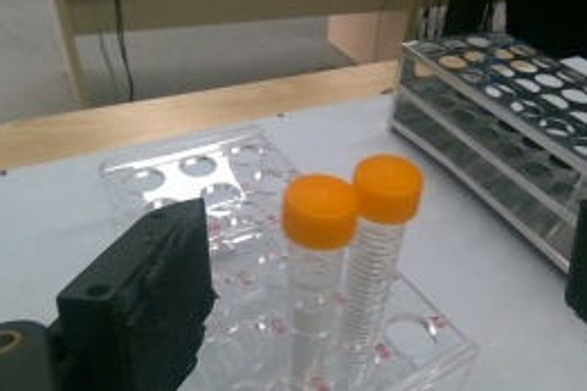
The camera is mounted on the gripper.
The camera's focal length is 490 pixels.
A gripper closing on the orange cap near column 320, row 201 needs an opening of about 2.0 centimetres.
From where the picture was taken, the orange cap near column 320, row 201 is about 13.0 centimetres away.
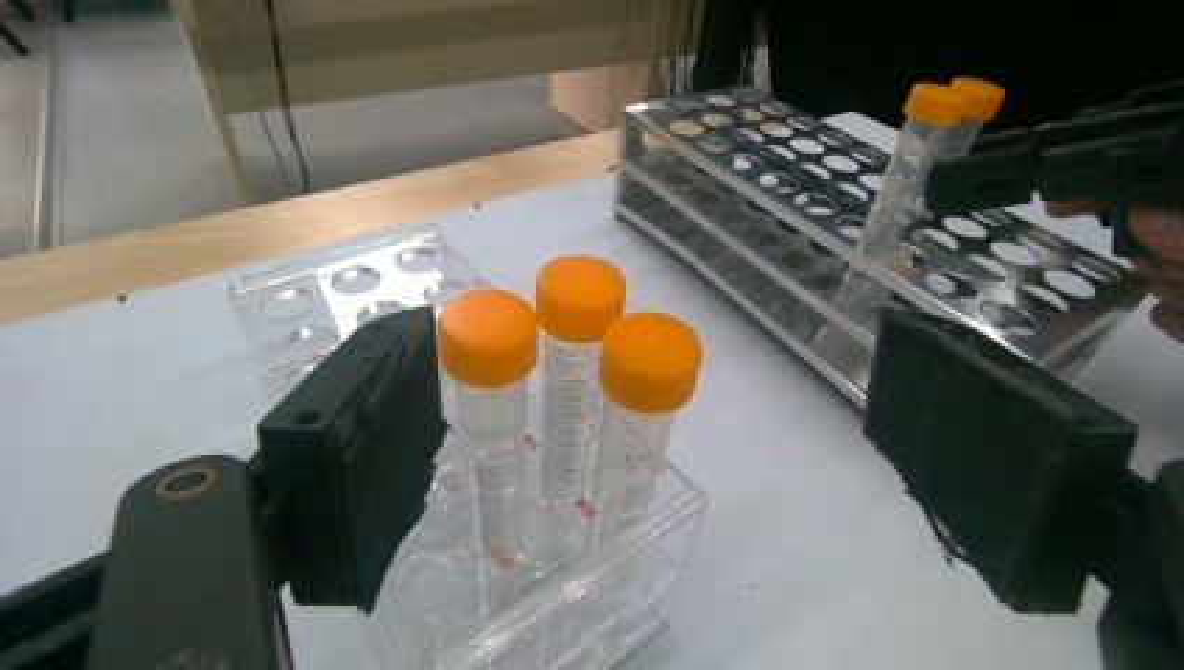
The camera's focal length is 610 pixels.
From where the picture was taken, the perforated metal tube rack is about 29.1 centimetres away.
